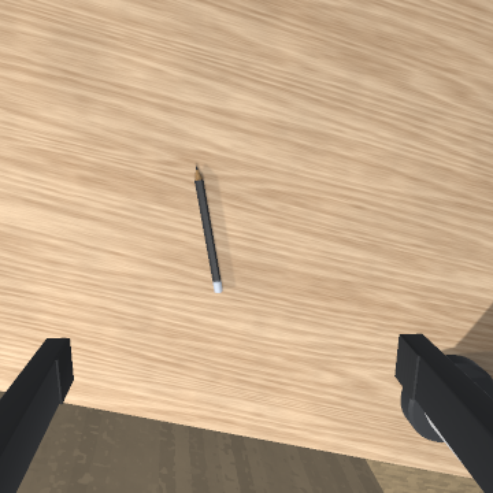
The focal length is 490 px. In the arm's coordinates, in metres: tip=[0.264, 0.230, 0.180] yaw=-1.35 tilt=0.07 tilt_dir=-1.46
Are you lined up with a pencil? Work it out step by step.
Pencil: at (208, 232)
Going straight down, the gripper lands at: (192, 202)
Gap right in the picture ~ 0.013 m
Gap up in the picture ~ -0.024 m
Picture right, in the arm's axes = (cos(yaw), sin(yaw)) = (cos(-1.35), sin(-1.35)) = (0.219, -0.976)
Picture up, in the arm's axes = (-sin(yaw), cos(yaw)) = (0.976, 0.219)
Move = gap right * picture right + gap up * picture up = 0.013 * (0.219, -0.976) + (-0.024) * (0.976, 0.219) = (-0.021, -0.018) m
New position = tip + move = (0.264, 0.230) + (-0.021, -0.018) = (0.243, 0.212) m
Distance to move = sqrt((-0.021)**2 + (-0.018)**2) = 0.028 m
Lined up (within 0.02 m)? 0.028 >= 0.02, so no
